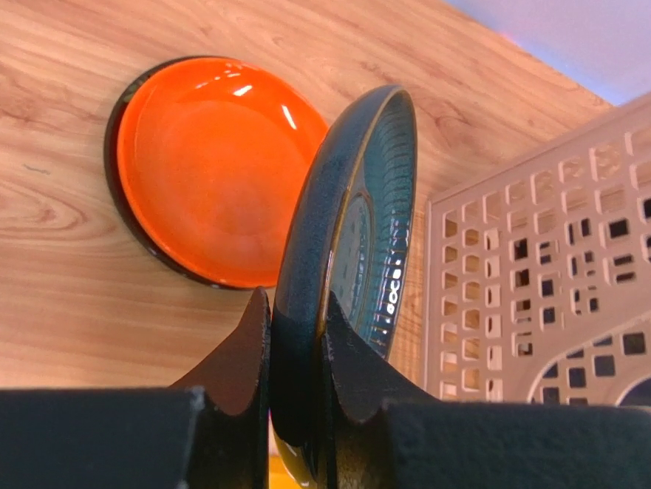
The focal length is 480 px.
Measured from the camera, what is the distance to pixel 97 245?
26.6cm

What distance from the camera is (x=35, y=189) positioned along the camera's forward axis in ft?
0.843

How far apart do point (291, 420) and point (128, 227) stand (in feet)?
0.632

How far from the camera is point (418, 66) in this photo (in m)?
0.454

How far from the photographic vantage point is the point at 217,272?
0.879 ft

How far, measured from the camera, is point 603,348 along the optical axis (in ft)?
1.101

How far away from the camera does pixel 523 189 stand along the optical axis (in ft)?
1.082

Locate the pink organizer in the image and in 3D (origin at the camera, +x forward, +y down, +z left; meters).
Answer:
(587, 247), at (0.277, 0.002, -0.147)

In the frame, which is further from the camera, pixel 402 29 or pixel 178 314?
pixel 402 29

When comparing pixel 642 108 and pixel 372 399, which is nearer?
pixel 372 399

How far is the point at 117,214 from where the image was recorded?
0.908 feet

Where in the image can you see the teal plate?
[343, 247]

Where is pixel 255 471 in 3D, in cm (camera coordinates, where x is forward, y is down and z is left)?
(7.1, 3.4, 1.1)

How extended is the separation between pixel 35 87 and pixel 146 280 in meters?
0.130

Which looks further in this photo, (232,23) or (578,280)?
(232,23)

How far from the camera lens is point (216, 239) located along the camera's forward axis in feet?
0.933

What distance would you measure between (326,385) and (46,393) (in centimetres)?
6.1

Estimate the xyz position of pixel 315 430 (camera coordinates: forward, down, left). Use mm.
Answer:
(106, 41, 2)

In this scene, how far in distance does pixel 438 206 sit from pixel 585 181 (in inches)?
4.96
